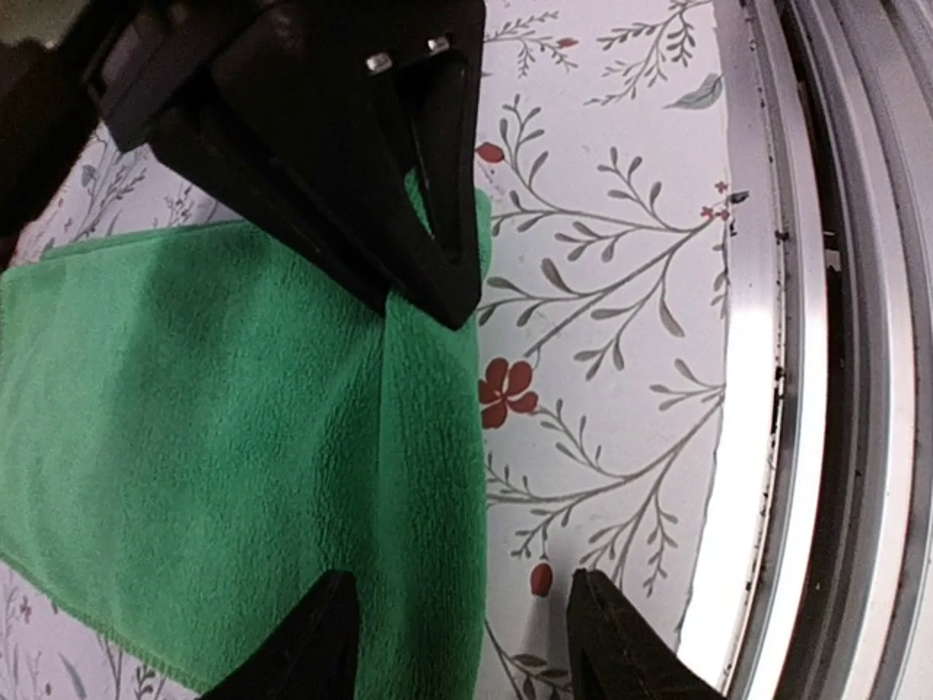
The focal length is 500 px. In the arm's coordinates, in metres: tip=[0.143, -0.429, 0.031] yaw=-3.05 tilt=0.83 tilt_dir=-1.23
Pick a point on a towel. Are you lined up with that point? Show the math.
Towel: pixel (225, 436)
Going straight down, the gripper lands at: (477, 587)
Gap right in the image ≈ -0.080 m
Gap up in the image ≈ 0.038 m
Image right, in the arm's axes = (cos(yaw), sin(yaw)) = (cos(-3.05), sin(-3.05)) = (-0.996, -0.091)
Image up, in the arm's axes = (-sin(yaw), cos(yaw)) = (0.091, -0.996)
Move = gap right × image right + gap up × image up = -0.080 × (-0.996, -0.091) + 0.038 × (0.091, -0.996) = (0.083, -0.031) m
Target = tip + move = (0.143, -0.429) + (0.083, -0.031) = (0.226, -0.460) m
Length of the move = √(0.083² + (-0.031)²) = 0.089 m
Lined up (within 0.02 m)? 0.089 ≥ 0.02, so no
